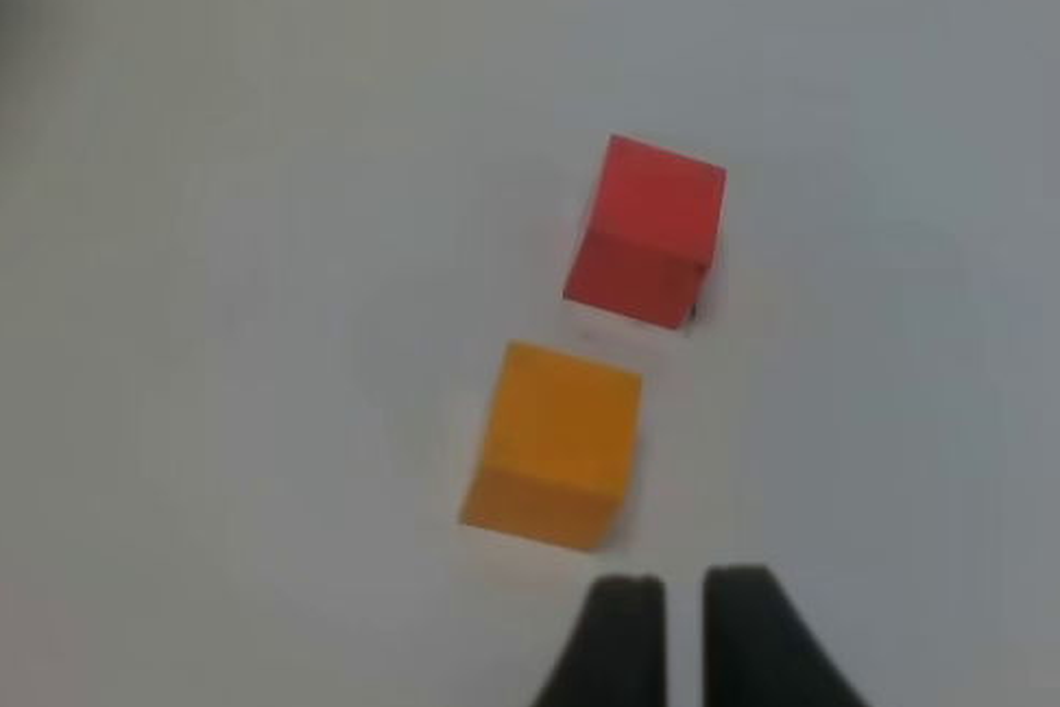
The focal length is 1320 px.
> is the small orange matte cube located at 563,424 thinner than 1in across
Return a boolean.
False
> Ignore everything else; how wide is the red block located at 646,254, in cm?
Roughly 4.0cm.
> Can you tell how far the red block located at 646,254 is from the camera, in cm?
Roughly 40.3cm.
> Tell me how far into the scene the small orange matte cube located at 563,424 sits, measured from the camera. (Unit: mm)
Roughly 356mm.
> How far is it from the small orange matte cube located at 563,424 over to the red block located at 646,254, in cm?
Roughly 7.1cm.
